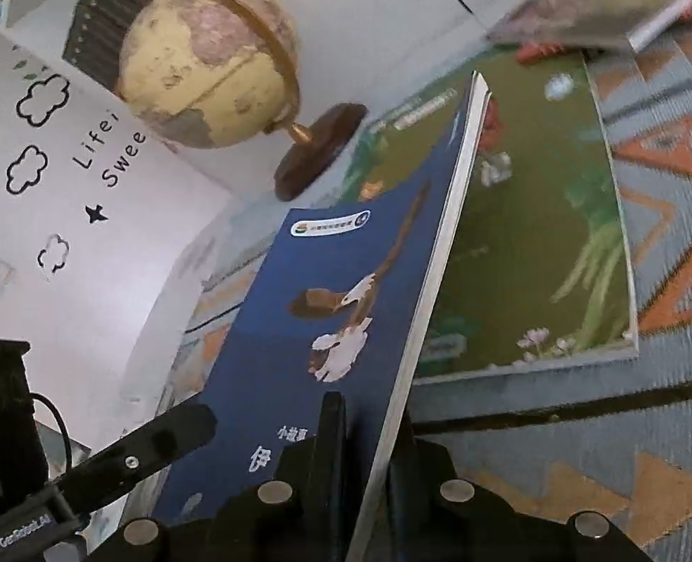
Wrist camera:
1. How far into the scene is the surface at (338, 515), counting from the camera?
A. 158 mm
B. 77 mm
B
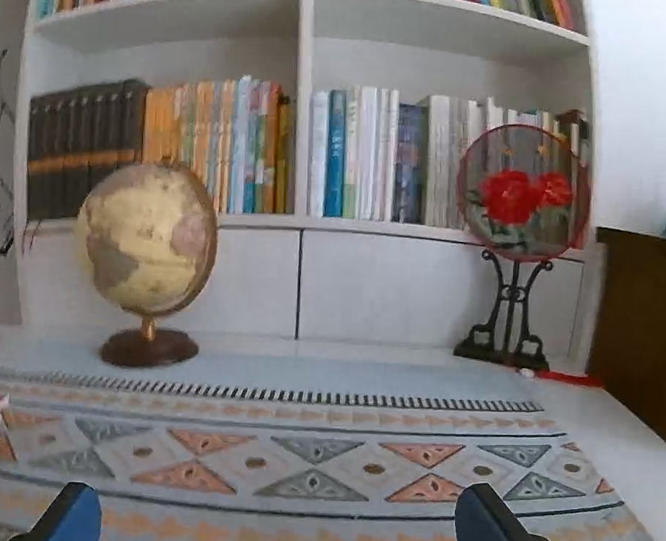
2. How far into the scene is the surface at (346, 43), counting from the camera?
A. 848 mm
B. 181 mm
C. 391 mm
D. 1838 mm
A
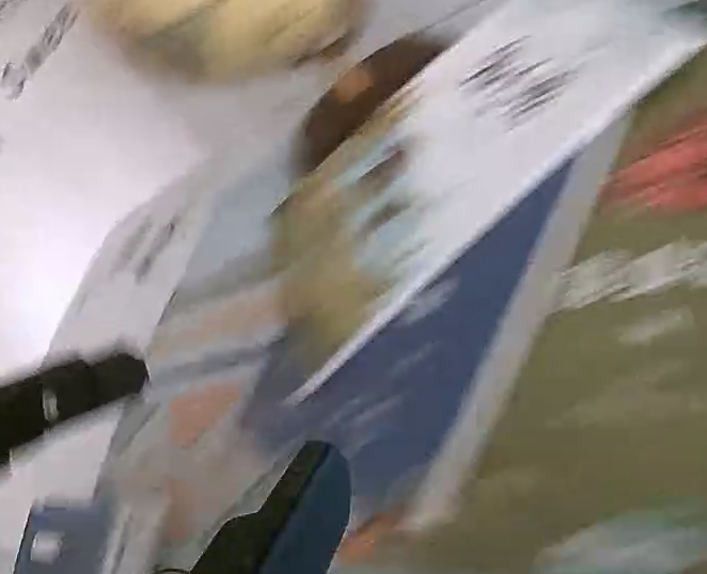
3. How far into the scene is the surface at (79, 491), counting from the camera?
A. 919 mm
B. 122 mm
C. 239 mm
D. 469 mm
D
